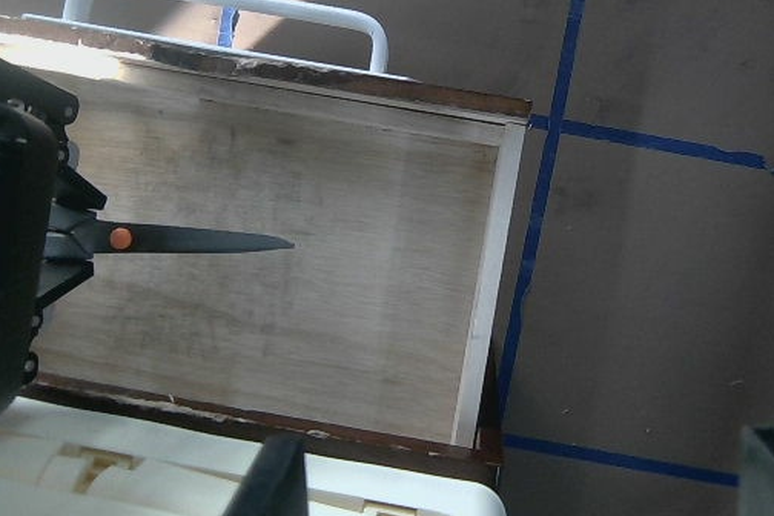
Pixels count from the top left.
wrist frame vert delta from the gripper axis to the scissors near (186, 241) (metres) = up 0.009
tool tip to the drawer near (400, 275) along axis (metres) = 0.235
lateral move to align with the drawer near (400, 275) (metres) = left 0.050
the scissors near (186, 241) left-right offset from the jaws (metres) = left 0.154
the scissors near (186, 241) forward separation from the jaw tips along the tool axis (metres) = 0.199
